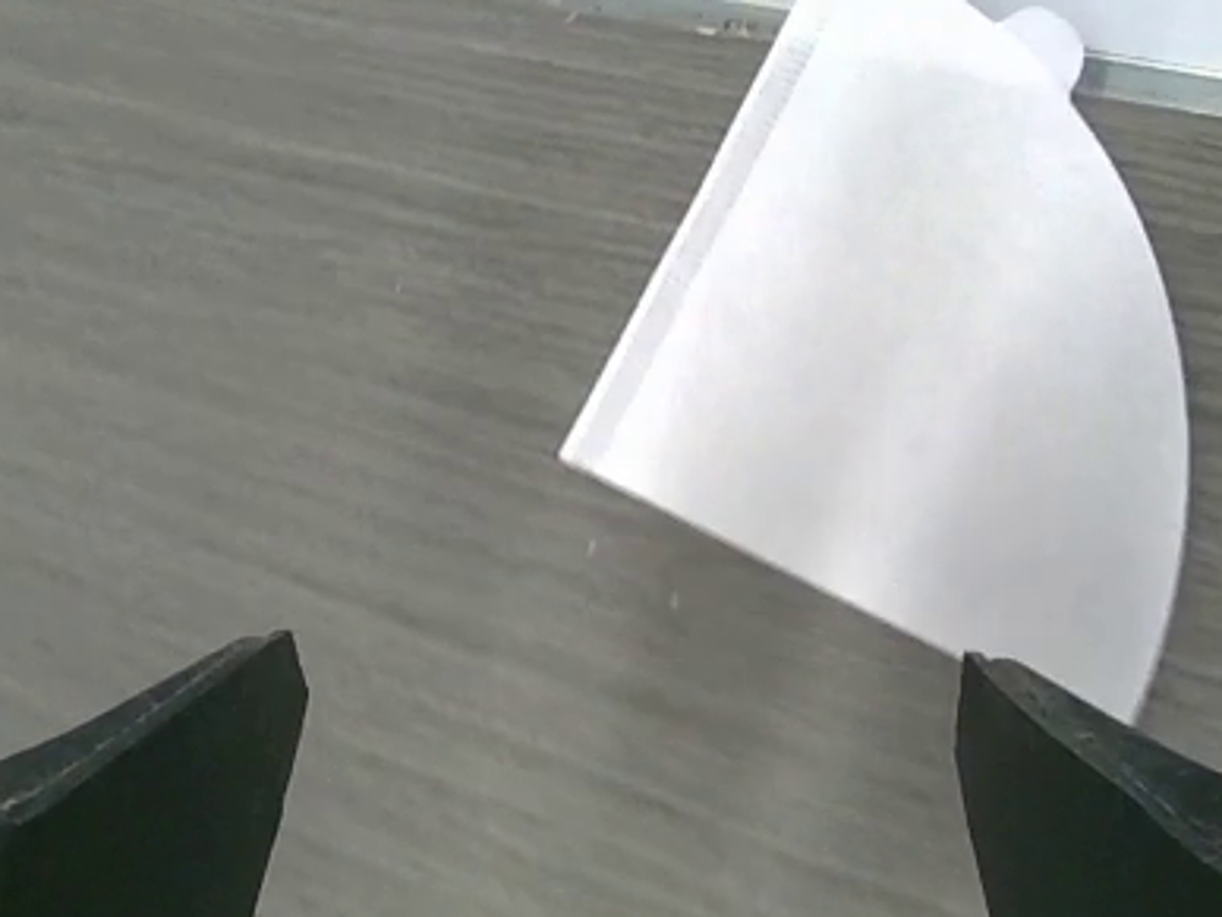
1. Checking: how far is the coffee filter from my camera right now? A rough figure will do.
approximately 23 cm
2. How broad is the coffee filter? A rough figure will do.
approximately 10 cm
